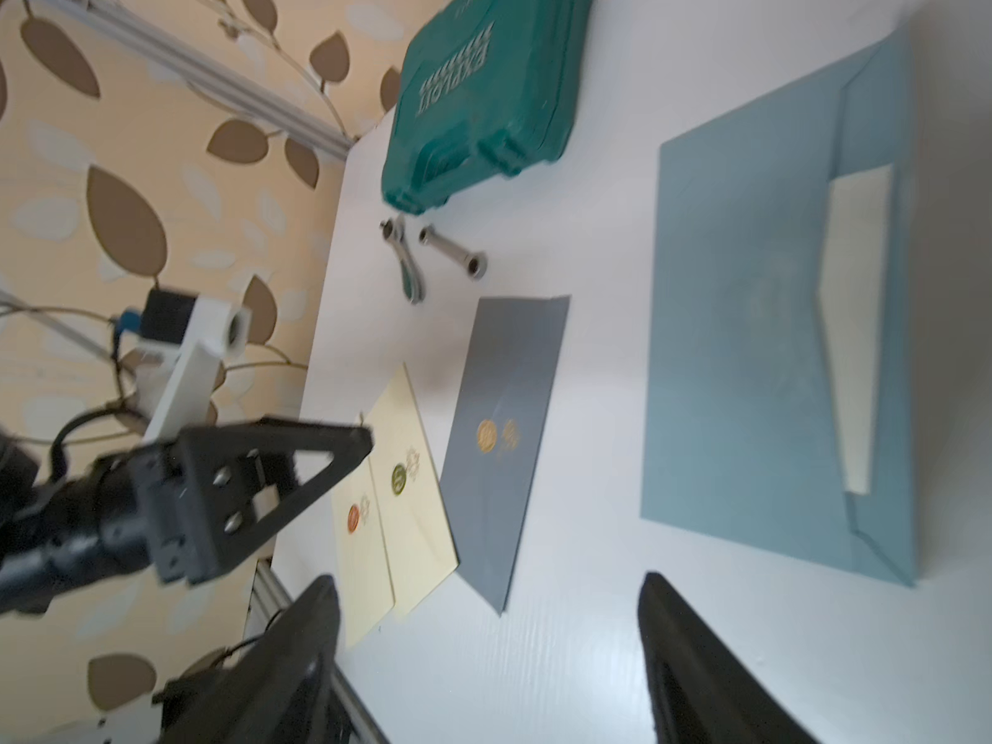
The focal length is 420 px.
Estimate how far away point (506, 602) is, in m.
0.297
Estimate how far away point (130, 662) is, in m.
0.646
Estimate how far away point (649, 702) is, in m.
0.081
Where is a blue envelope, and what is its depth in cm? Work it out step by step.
Location: (748, 466)
Endpoints: (775, 91), (779, 552)
Size in pixels = √((779 − 775)² + (552 − 91)²) = 461 px
True size ≈ 21.6 cm
Depth = focal length × true size ÷ size in pixels = 420 × 21.6 ÷ 461 = 19.7 cm
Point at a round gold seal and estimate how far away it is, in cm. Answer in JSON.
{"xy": [487, 432], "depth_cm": 34.0}
